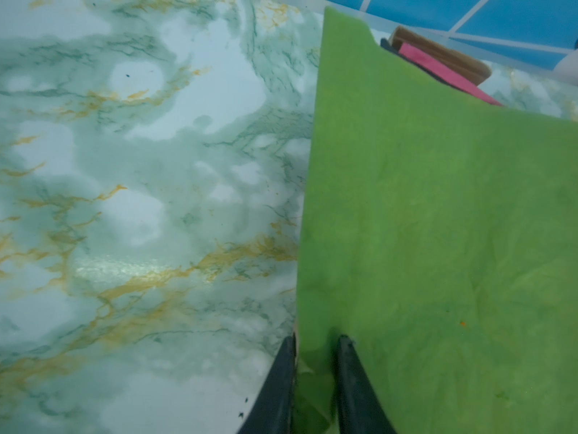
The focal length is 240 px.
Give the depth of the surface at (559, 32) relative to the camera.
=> 18.0 centimeters
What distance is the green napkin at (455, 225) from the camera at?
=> 11.8 centimeters
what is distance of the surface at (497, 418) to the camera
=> 11.2 centimeters
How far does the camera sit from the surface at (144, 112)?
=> 15.0 centimeters
